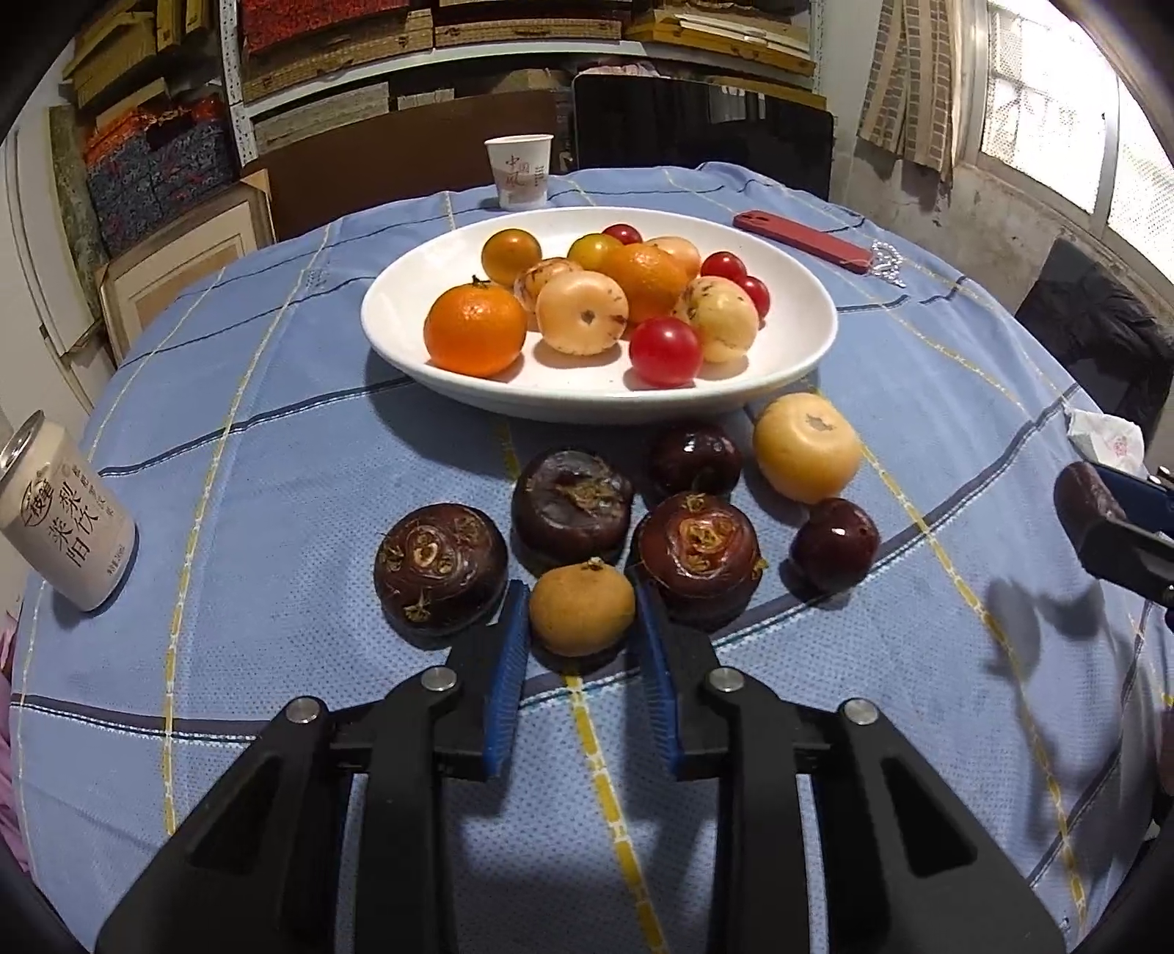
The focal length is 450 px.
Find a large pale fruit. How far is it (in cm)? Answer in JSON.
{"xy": [808, 448], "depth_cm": 14.2}
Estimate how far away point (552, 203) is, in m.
0.437
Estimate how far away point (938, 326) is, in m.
0.268
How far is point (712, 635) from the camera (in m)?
0.130
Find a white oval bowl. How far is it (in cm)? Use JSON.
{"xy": [793, 368], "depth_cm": 15.3}
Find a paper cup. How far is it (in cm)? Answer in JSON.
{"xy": [519, 171], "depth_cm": 38.4}
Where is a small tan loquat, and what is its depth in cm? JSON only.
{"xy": [582, 607], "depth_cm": 11.2}
